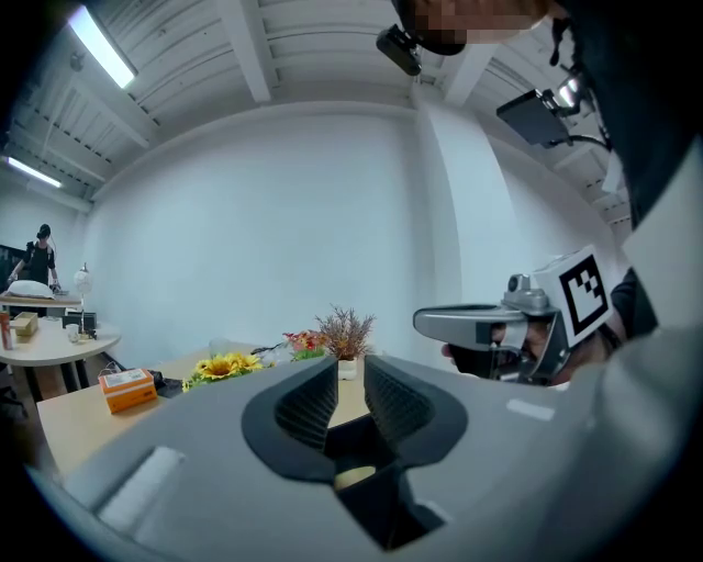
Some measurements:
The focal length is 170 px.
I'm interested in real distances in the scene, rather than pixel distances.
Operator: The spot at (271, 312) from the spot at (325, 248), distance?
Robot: roughly 491 mm
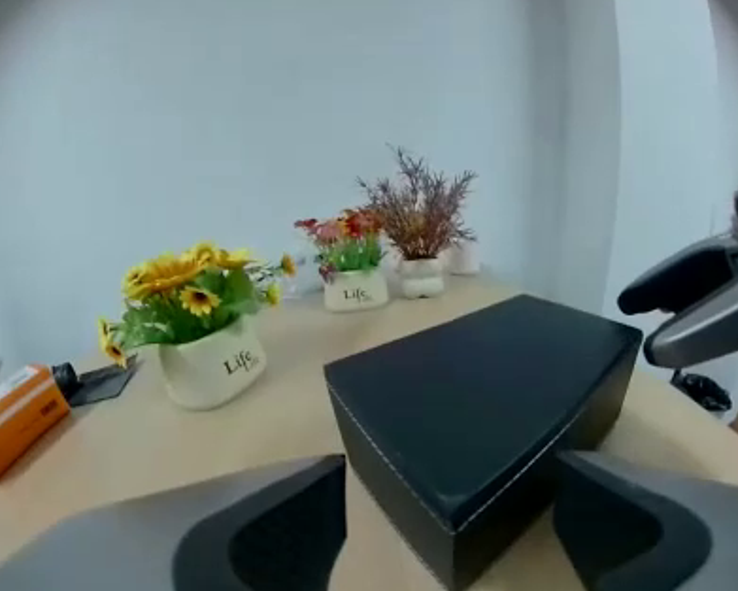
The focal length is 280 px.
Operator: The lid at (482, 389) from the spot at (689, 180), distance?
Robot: roughly 1094 mm
